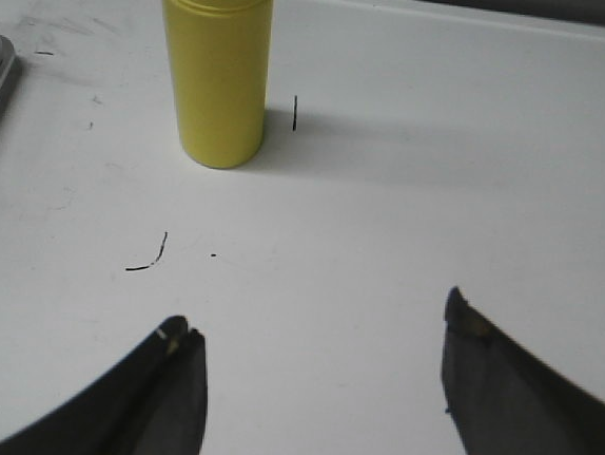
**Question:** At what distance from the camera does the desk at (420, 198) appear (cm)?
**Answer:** 40.7cm

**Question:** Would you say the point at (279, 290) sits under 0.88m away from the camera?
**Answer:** yes

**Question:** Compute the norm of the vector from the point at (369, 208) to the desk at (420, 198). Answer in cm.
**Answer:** 4.3cm

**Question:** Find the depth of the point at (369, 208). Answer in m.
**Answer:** 0.397m

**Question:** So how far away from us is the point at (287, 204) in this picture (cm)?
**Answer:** 38.9cm

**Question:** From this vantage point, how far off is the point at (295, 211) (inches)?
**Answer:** 15.2in

